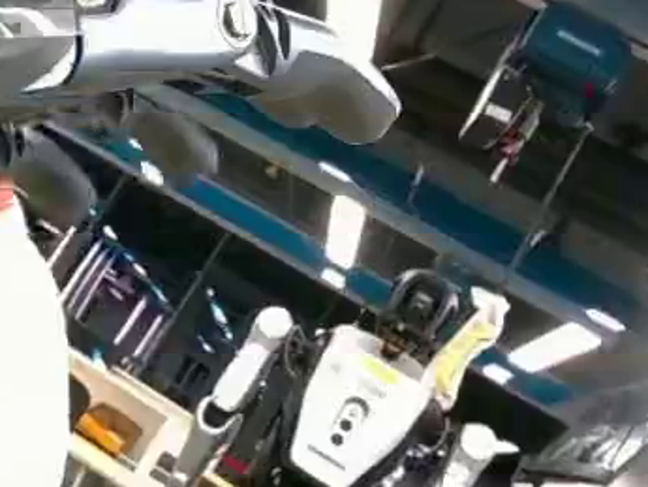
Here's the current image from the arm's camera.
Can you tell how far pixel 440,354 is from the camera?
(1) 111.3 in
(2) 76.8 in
(2)
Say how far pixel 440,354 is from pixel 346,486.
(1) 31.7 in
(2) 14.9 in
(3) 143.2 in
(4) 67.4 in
(2)
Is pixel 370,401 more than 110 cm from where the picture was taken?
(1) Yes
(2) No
(1)
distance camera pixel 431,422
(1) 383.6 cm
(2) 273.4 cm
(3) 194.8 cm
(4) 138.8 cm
(3)
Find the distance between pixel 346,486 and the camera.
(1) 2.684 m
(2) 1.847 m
(2)
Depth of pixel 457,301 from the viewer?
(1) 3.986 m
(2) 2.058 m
(2)
